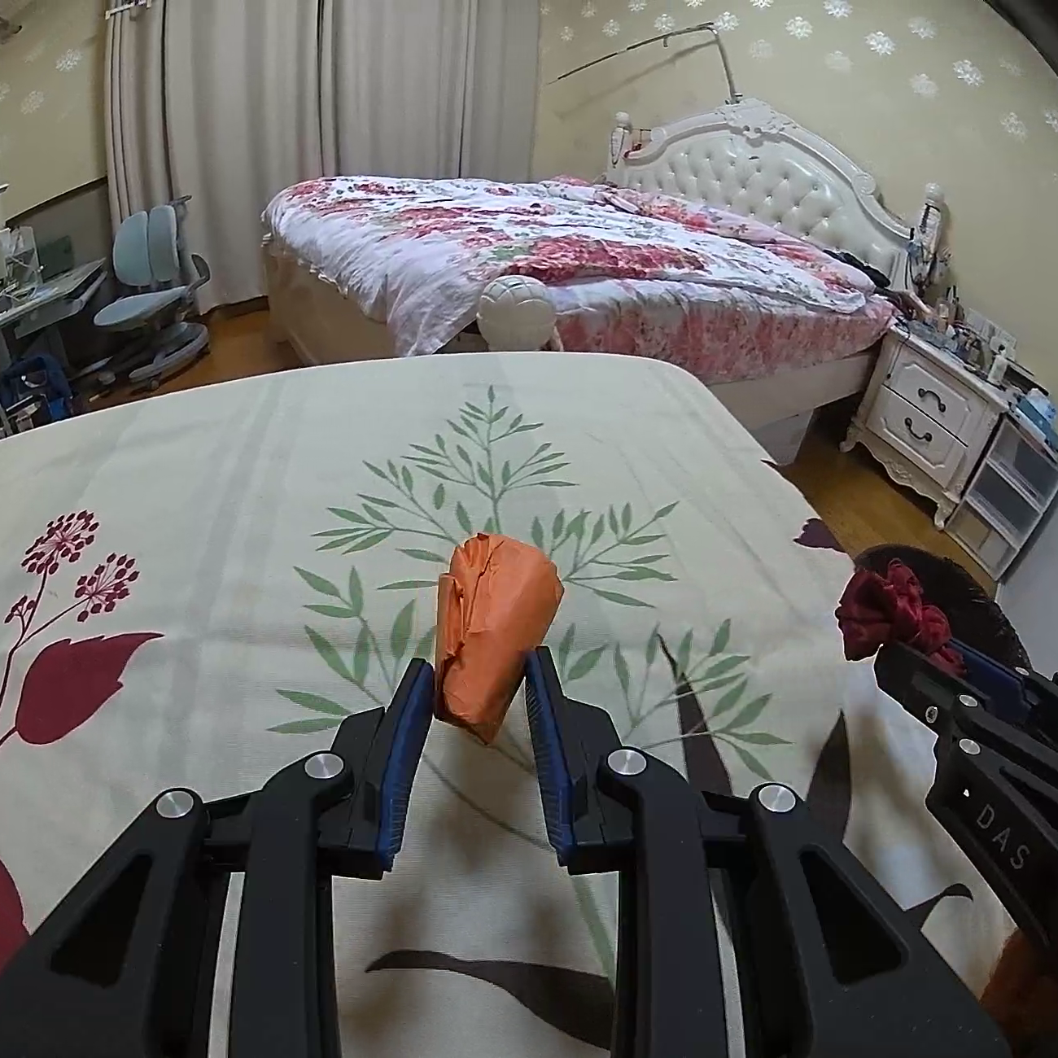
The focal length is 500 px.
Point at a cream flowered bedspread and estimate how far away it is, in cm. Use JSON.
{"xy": [125, 604], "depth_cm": 19.0}
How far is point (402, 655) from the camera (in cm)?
18.0
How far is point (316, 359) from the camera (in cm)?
161.2
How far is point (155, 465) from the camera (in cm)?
26.9
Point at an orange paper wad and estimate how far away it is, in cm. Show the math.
Location: (500, 589)
Edges: (438, 611), (526, 653)
Size in the image = √((526 - 438)² + (653 - 611)²) = 98 px
Actual size ≈ 2.4 cm
Distance from the camera = focal length · actual size / size in the image = 500 · 2.4 / 98 = 12.2 cm
